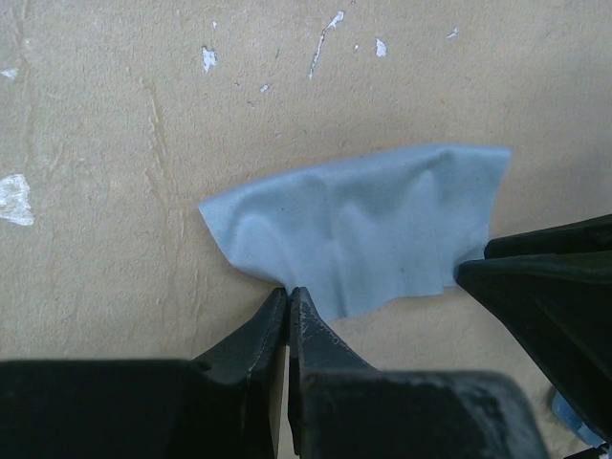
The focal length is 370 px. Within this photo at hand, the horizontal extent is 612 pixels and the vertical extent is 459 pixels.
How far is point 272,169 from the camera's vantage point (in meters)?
0.15

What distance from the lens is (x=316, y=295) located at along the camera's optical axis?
0.16 meters

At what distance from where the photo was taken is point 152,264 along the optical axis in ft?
0.46

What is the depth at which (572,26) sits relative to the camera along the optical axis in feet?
0.60

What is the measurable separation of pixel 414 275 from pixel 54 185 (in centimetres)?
14.9

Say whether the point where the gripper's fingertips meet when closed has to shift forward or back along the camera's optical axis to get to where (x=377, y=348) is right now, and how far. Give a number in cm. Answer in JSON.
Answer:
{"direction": "forward", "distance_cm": 2.6}

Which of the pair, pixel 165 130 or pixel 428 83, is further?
pixel 428 83

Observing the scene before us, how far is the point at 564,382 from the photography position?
134mm

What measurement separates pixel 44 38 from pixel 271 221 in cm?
9.8

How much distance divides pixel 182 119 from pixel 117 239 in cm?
5.1

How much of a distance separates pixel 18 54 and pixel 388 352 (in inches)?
7.27

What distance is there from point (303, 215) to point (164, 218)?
0.175 feet

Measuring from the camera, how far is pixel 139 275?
0.460ft

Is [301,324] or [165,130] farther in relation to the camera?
[165,130]

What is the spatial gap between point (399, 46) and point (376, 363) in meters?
0.14

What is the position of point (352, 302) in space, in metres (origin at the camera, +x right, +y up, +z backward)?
(0.018, -0.031, -0.165)

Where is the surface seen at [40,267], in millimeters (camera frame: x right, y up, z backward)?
(-96, -12, -130)

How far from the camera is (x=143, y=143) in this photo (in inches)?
5.32

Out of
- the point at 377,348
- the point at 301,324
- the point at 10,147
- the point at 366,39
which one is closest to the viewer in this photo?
the point at 301,324

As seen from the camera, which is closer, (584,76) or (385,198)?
(385,198)

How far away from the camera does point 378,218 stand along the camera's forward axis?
162 millimetres

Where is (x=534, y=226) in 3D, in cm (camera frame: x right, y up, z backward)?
(11.6, 0.3, -19.2)

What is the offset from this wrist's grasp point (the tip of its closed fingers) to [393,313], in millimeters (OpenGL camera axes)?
(47, -13, -26)

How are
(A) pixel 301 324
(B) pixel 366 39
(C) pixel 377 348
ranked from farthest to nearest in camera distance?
(C) pixel 377 348 → (B) pixel 366 39 → (A) pixel 301 324

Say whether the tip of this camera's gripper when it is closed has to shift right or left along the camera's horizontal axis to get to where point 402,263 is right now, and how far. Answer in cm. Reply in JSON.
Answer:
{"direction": "right", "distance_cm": 5.0}

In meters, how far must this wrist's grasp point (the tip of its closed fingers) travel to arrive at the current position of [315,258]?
0.02

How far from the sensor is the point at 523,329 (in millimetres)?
150
